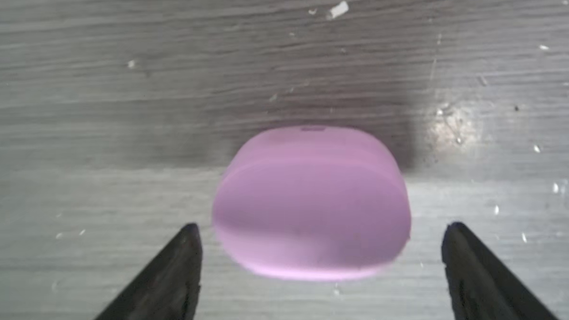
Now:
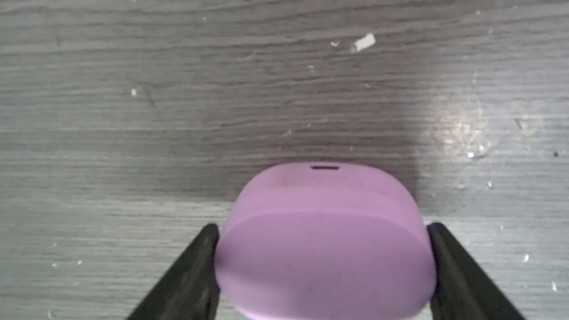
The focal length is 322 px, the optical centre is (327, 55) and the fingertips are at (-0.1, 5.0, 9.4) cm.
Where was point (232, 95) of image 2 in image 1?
[221, 63]
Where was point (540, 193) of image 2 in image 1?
[505, 147]
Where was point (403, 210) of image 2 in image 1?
[382, 161]
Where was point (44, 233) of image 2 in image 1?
[49, 205]
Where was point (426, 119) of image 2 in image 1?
[398, 79]
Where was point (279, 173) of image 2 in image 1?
[270, 135]
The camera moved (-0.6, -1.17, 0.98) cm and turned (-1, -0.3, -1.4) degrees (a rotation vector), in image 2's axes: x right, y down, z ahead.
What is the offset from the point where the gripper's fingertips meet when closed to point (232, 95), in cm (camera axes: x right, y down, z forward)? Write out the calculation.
Match in image 1: (221, 63)
Lens distortion: small
With the camera's turn undone = (221, 63) rotated by (1, 0.3, 1.4) degrees = (223, 55)
Shift in y = 55 - 95 = -40 px
Pixels from centre = 55 - 55 = 0 px
Depth = (focal length * move down - pixels from centre * move ahead) / shift = (322 * (-1.17) - 0 * 0.98) / (-40) = (-376.74 - 0) / (-40) = -376.74 / (-40) = 9.4 cm
Right of the camera = (x - centre x) * depth / focal length = (232 - 327) * 9.4 / 322 = -2.8 cm
Down from the camera = (y - centre y) * depth / focal length = (95 - 55) * 9.4 / 322 = 1.2 cm
Offset = (right, down, depth) - fingertips = (-2.8, 1.2, 9.4) - (-0.1, 5.0, 9.4) = (-2.7, -3.8, 0.0) cm
Between the fingers? no
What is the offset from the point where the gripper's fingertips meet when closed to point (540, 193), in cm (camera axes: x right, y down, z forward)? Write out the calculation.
Match in image 1: (505, 147)
Lens distortion: small
With the camera's turn undone = (505, 147) rotated by (1, 0.3, 1.4) degrees = (504, 146)
Shift in y = 146 - 193 = -47 px
Pixels from centre = 146 - 55 = 91 px
Depth = (focal length * move down - pixels from centre * move ahead) / shift = (322 * (-1.17) - 91 * 0.98) / (-47) = (-376.74 - 89.18) / (-47) = -465.92 / (-47) = 9.9 cm
Right of the camera ~ 6.6 cm
Down from the camera ~ 4.0 cm
Offset = (right, down, depth) - fingertips = (6.6, 4.0, 9.9) - (-0.1, 5.0, 9.4) = (6.7, -1.0, 0.5) cm
Between the fingers? no
